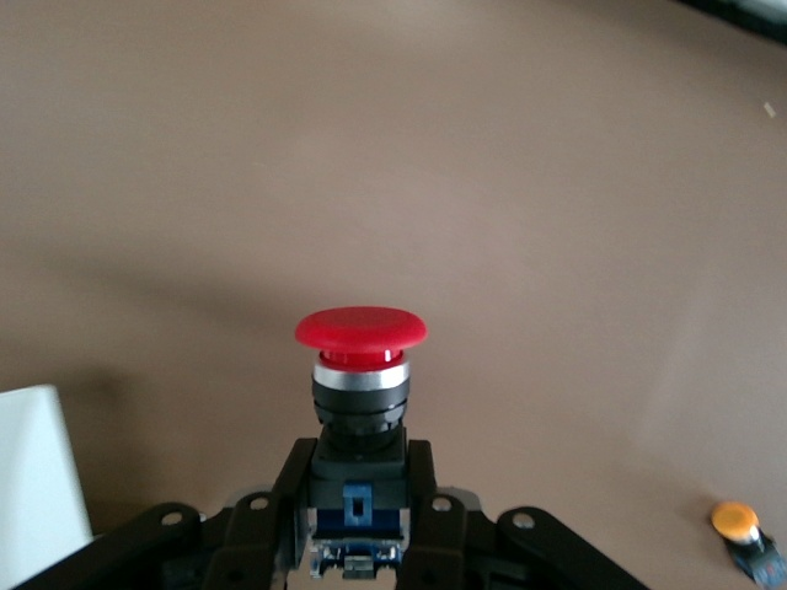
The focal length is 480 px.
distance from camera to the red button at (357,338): 130 millimeters
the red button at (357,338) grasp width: 37 millimeters
